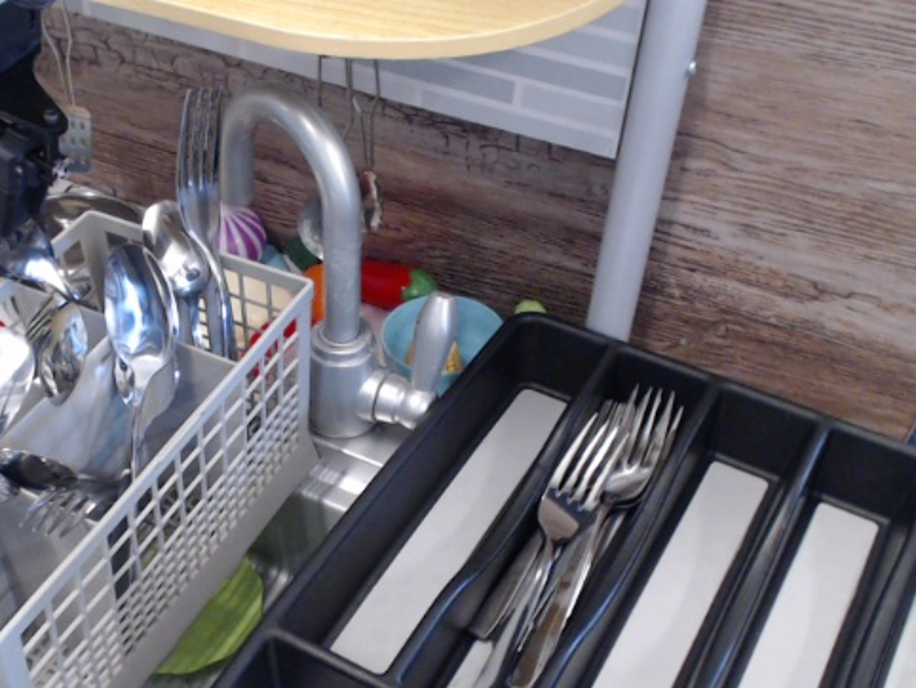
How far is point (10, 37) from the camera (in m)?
0.445
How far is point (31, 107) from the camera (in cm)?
44.4
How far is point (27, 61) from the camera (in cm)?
45.9
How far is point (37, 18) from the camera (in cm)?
45.4
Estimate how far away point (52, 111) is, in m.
0.444
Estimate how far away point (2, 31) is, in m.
0.440
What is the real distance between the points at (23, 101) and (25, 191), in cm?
4.9
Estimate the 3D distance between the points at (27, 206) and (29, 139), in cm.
4.6
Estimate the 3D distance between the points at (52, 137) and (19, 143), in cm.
1.5
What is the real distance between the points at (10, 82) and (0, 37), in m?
0.017
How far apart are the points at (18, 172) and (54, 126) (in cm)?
2.8
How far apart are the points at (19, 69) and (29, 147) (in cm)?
3.1
